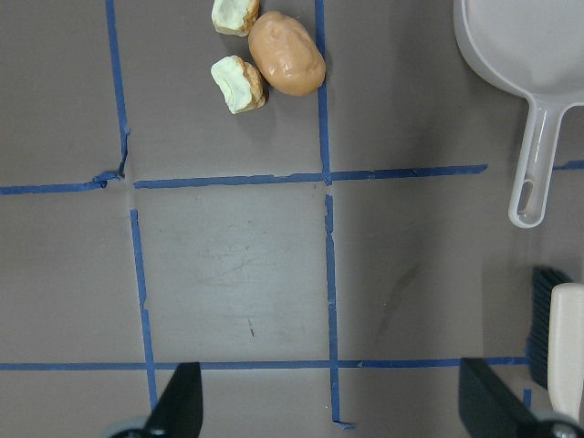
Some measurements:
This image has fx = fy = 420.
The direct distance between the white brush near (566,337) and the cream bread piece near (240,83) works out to 443 millimetres.
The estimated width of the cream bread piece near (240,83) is 43 millimetres.
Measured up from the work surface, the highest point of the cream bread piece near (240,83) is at 45 millimetres.
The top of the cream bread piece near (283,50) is 55 millimetres above the work surface.
